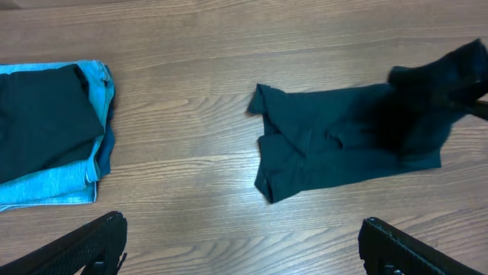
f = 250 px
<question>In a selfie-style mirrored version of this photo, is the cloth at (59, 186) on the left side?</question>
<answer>no</answer>
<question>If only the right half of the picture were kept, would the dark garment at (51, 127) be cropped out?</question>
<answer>yes</answer>
